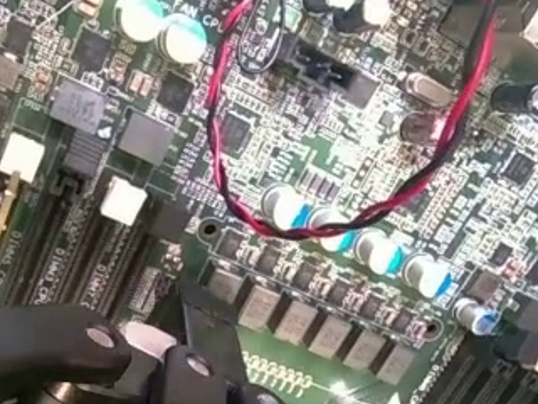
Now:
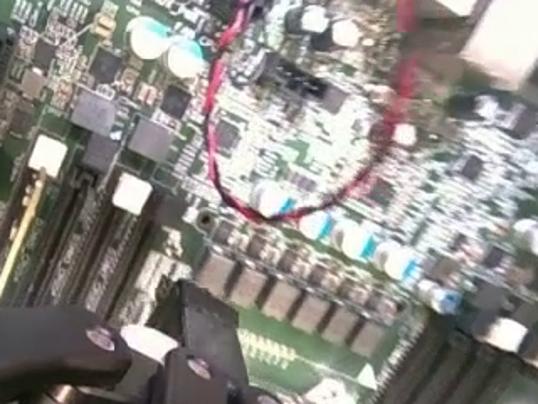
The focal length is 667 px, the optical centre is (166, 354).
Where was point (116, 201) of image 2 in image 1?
[106, 209]
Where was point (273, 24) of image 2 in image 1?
[290, 0]
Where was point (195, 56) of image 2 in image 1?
[198, 38]
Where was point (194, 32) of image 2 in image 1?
[196, 10]
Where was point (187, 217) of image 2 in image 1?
[189, 228]
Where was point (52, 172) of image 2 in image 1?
[28, 177]
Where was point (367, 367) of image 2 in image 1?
[394, 396]
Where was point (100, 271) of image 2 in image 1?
[87, 290]
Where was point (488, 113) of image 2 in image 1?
out of view
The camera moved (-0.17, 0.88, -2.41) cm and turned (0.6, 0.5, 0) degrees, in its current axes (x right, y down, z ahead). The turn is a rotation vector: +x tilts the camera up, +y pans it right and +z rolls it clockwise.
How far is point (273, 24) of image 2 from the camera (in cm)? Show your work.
In image 1: (290, 0)
Lens distortion: small
With the camera's turn undone = (290, 0) rotated by (-0.6, -0.5, 0) degrees = (283, 9)
Disparity in y = 9 - 24 = -15 px
Pixels from centre = 9 - 354 = -345 px
Depth = (focal length · move down - pixels from centre · move ahead) / disparity = (667 · 0.88 - (-345) · (-2.41)) / (-15) = (586.96 - 831.45) / (-15) = -244.49 / (-15) = 16.3 cm
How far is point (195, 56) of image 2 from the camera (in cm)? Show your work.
In image 1: (198, 38)
Lens distortion: small
With the camera's turn undone = (198, 38) rotated by (-0.6, -0.5, 0) degrees = (192, 47)
Disparity in y = 47 - 56 = -9 px, too small to triangulate
Estimated depth ≈ 14.9 cm
